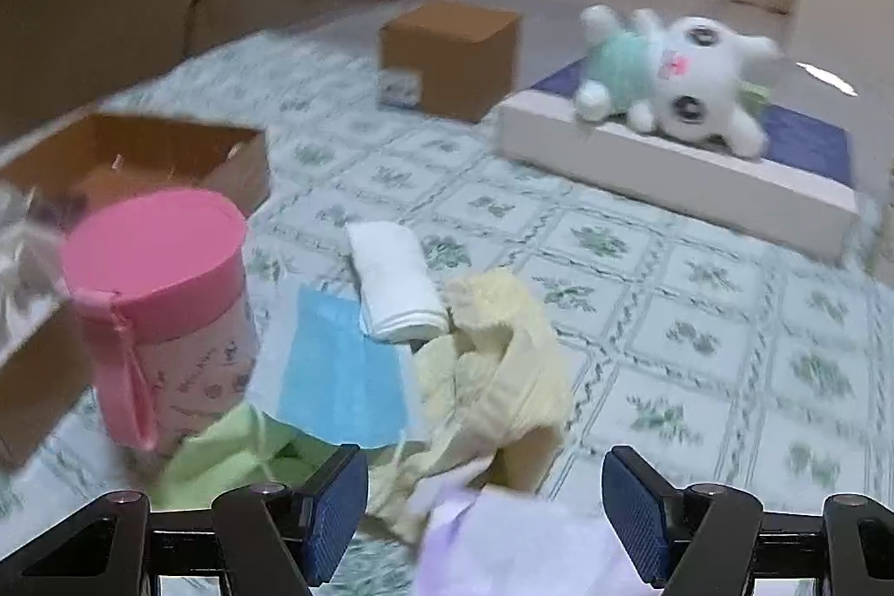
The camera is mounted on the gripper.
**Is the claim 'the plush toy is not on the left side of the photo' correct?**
yes

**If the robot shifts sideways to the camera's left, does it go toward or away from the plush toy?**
away from

